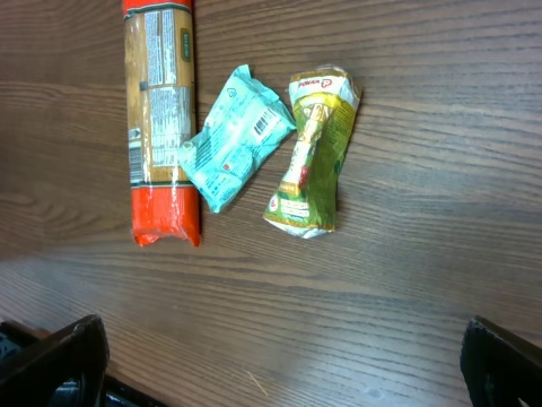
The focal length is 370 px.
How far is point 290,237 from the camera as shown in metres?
0.356

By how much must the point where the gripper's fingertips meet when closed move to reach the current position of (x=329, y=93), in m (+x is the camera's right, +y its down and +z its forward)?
(0.043, -0.120, 0.187)

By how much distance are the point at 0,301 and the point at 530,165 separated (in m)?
0.718

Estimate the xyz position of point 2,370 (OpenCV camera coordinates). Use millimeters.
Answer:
(-48, 30, 66)

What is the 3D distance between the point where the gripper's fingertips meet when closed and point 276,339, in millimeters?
292

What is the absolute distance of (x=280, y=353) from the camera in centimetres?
36.7

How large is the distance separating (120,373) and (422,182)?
432mm

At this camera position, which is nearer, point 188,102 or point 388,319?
point 388,319

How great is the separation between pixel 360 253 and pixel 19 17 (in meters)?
0.573

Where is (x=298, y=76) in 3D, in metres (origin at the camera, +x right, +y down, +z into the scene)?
(0.023, -0.105, 0.303)

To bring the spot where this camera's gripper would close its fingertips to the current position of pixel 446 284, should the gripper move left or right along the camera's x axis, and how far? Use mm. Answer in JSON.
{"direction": "right", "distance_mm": 142}

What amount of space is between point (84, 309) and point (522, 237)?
50.9cm

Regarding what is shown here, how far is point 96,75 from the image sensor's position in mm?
463

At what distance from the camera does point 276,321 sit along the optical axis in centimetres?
36.8

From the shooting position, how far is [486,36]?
0.897 feet

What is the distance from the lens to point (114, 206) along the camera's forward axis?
46.1 cm

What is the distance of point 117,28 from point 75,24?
0.259ft

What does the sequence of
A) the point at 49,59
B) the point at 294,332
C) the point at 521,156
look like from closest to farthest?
1. the point at 521,156
2. the point at 294,332
3. the point at 49,59

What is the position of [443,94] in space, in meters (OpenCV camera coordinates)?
(0.139, -0.088, 0.289)

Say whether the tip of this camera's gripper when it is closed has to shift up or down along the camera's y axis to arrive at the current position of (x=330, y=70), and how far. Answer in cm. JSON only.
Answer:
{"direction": "up", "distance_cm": 13.9}

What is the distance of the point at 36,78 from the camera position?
20.34 inches

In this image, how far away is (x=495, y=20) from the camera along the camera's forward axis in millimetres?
270

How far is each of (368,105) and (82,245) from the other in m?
0.402

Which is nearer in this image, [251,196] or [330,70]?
[330,70]

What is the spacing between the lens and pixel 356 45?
31.8 centimetres

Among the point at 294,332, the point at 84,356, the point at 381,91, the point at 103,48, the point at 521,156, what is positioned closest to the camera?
the point at 84,356

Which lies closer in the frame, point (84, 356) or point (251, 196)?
point (84, 356)
